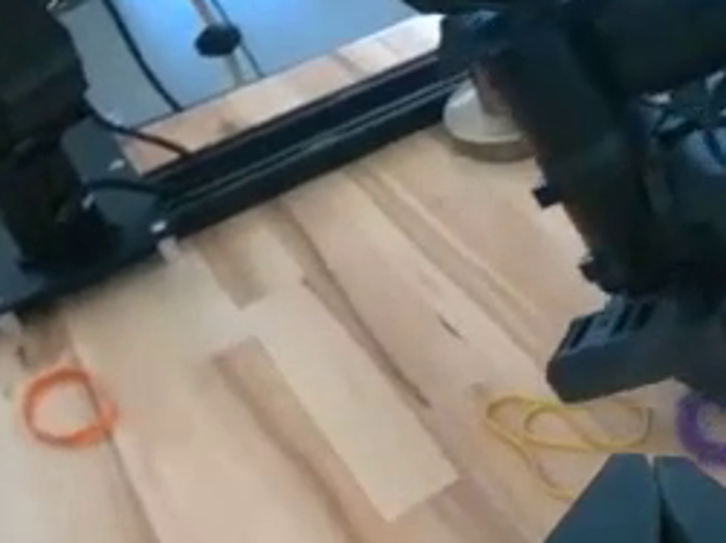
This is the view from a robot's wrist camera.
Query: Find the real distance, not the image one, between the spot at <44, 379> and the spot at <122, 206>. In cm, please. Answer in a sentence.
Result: Measured point to point, the spot at <44, 379> and the spot at <122, 206> are 14 centimeters apart.
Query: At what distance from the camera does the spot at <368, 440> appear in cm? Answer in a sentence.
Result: Measured from the camera, the spot at <368, 440> is 49 centimeters away.
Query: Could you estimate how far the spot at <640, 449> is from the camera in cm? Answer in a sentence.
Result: The spot at <640, 449> is at a depth of 43 centimeters.
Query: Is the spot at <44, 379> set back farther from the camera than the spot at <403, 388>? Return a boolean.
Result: True
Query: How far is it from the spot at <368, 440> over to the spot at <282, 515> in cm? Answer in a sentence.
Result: distance from the spot at <368, 440> to the spot at <282, 515> is roughly 6 centimeters
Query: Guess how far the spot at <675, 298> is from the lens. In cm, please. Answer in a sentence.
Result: Seen from the camera, the spot at <675, 298> lies at a depth of 37 centimeters.
